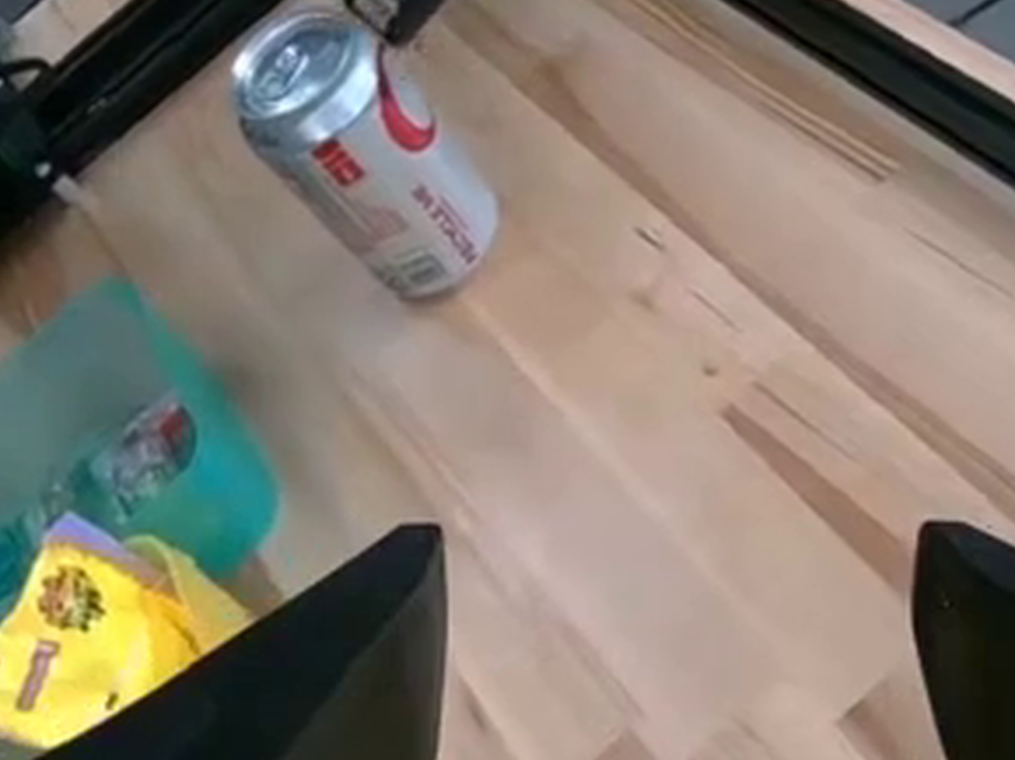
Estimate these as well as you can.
Query: Could you tell me how long the silver can at x=337, y=117 is in the real world?
(A) 129 millimetres
(B) 249 millimetres
Result: A
Query: Does the width of the silver can at x=337, y=117 exceed 25 millimetres?
(A) Yes
(B) No
Result: A
